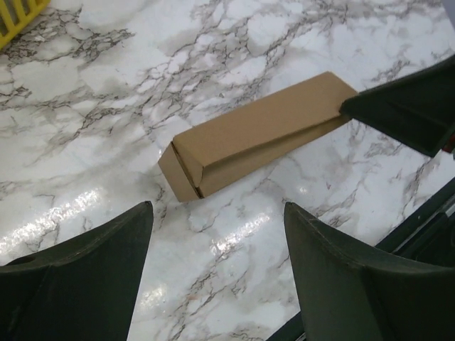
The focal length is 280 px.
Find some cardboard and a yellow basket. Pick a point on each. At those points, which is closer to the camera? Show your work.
Cardboard: pixel (222, 149), depth ~ 20.7 cm
Yellow basket: pixel (18, 13), depth ~ 24.4 cm
Comparison: 20.7 < 24.4
Answer: cardboard
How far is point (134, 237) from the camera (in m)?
0.121
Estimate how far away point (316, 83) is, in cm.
26.1
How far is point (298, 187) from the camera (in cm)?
35.5
